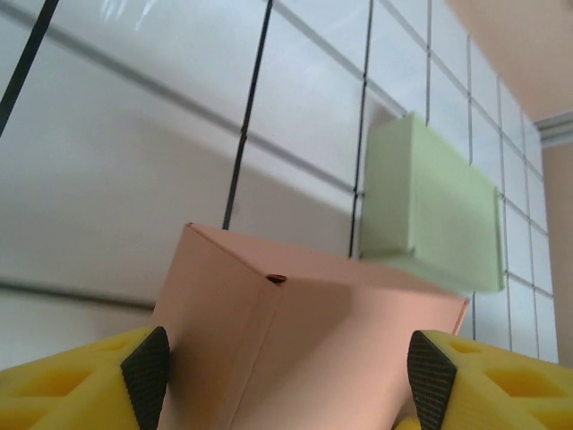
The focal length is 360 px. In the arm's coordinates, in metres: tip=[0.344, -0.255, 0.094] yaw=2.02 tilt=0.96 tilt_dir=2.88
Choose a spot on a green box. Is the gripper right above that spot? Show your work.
Green box: at (431, 219)
Going straight down, the gripper lands at: (286, 345)
Error right in the picture ≈ 0.166 m
Error up in the picture ≈ 0.062 m
Picture right, in the arm's axes = (cos(yaw), sin(yaw)) = (cos(2.02), sin(2.02)) = (-0.434, 0.901)
Picture up, in the arm's axes = (-sin(yaw), cos(yaw)) = (-0.901, -0.434)
Move = error right × picture right + error up × picture up = 0.166 × (-0.434, 0.901) + 0.062 × (-0.901, -0.434) = (-0.128, 0.123) m
Target = tip + move = (0.344, -0.255) + (-0.128, 0.123) = (0.216, -0.132) m
Length of the move = √((-0.128)² + 0.123²) = 0.178 m
Lined up (within 0.02 m)? 0.178 ≥ 0.02, so no
